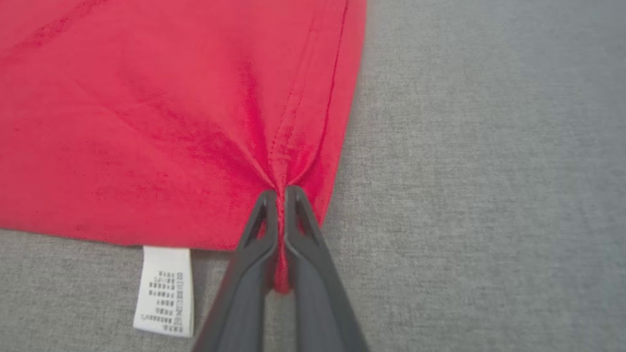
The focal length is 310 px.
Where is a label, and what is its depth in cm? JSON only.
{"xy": [164, 290], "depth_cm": 11.4}
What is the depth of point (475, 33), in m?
0.157
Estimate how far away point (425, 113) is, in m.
0.135
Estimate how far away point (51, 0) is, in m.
0.245
